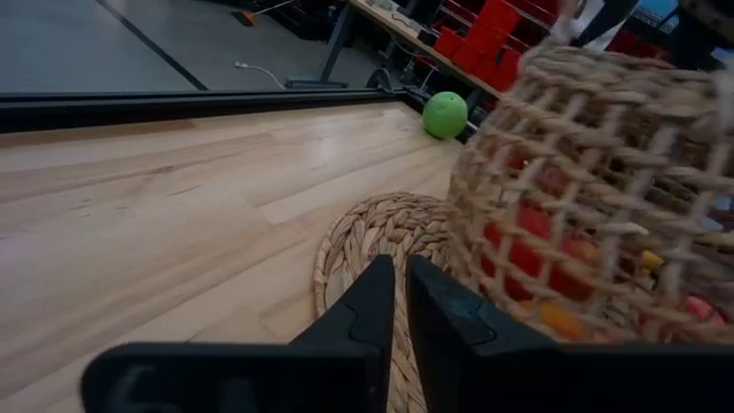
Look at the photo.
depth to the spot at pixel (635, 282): 16.0cm
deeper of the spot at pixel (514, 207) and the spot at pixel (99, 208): the spot at pixel (99, 208)
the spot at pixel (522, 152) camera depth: 20.6cm
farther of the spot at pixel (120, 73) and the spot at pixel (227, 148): the spot at pixel (120, 73)
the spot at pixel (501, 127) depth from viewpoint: 22.8cm
